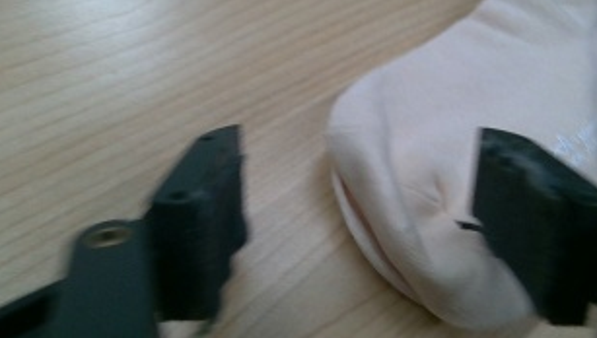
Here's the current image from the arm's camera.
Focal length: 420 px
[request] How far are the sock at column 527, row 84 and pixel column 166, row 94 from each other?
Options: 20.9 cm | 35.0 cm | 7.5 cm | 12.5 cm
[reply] 12.5 cm
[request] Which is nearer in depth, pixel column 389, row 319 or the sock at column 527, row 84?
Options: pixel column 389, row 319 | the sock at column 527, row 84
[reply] pixel column 389, row 319
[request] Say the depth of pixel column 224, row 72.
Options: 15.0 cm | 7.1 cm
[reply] 15.0 cm
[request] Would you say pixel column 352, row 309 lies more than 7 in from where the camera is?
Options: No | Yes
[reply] No
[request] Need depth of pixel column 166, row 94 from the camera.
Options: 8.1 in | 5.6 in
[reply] 5.6 in
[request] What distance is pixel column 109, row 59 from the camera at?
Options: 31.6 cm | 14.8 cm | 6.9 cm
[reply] 14.8 cm
